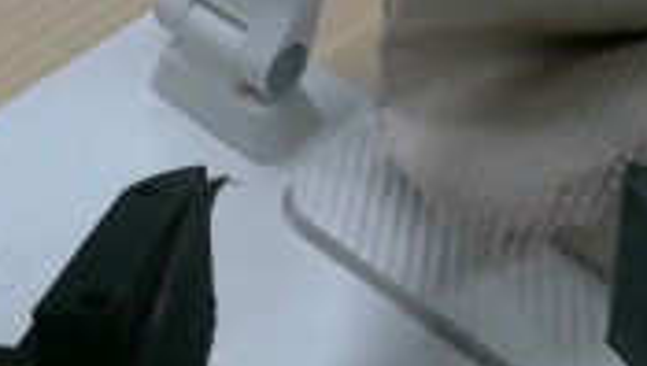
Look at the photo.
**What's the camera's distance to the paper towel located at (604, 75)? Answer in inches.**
6.5 inches

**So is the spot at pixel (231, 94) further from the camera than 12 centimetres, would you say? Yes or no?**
yes

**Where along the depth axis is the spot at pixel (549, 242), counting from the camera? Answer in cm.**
17.6 centimetres

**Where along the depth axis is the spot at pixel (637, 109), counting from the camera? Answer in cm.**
15.8 centimetres

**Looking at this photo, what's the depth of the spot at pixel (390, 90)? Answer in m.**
0.179 metres

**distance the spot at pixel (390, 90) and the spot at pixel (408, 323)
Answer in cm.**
5.1 centimetres

